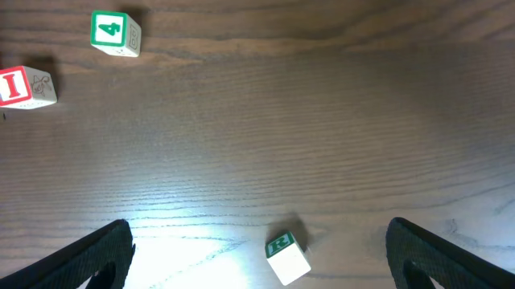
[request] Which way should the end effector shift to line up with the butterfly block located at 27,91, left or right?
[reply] left
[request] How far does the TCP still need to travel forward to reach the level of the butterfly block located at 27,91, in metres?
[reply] 0.145
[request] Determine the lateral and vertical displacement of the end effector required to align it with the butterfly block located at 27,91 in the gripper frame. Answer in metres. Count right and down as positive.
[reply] [-0.194, -0.020]
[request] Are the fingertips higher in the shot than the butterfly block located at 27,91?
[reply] no
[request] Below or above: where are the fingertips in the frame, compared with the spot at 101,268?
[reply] above
